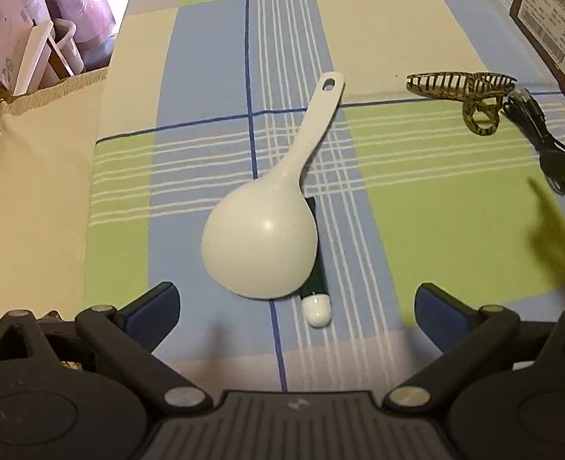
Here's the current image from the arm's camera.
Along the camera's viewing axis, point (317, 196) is 0.25 metres out.
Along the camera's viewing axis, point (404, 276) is 0.22 metres out.
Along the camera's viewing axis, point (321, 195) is 0.25 metres out.
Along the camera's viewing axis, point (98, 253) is 0.24 metres out.
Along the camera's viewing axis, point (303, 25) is 0.32 metres out.
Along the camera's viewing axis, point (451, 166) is 0.25 metres out.
